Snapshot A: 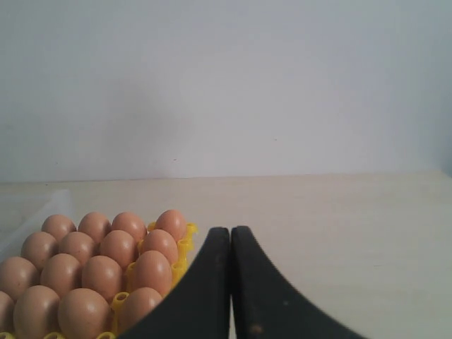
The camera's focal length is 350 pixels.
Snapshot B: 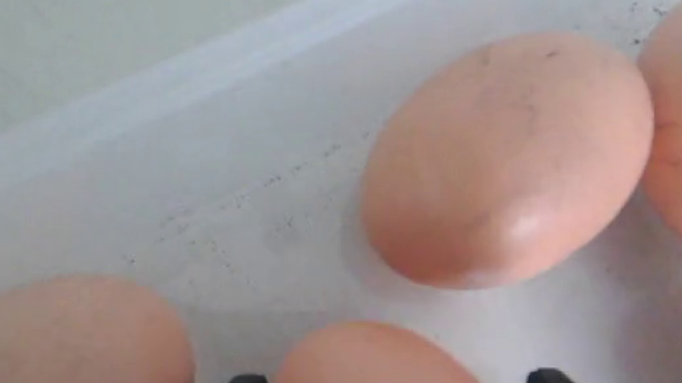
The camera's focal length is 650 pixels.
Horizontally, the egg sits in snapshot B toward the right.
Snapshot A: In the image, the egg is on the left.
